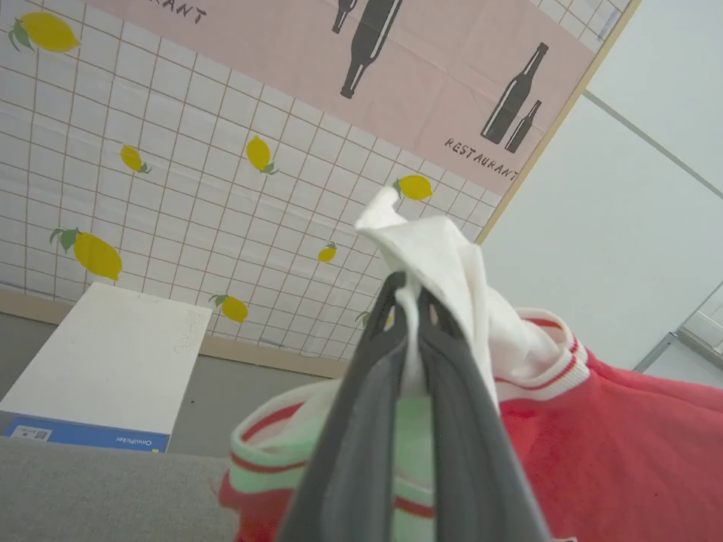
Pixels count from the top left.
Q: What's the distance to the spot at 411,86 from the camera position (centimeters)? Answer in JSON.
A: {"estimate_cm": 60.4}
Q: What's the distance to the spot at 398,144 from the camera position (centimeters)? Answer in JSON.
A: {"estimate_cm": 65.9}
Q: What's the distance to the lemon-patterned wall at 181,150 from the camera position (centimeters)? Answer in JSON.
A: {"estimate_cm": 62.5}
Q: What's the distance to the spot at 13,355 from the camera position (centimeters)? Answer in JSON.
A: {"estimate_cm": 71.9}
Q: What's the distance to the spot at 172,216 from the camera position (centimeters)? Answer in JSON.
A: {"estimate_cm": 69.0}
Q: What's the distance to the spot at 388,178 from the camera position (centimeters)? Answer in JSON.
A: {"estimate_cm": 68.7}
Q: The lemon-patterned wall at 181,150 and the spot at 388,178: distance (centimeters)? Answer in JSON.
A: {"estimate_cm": 35.3}
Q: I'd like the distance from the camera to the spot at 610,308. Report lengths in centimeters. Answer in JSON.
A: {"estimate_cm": 120.7}
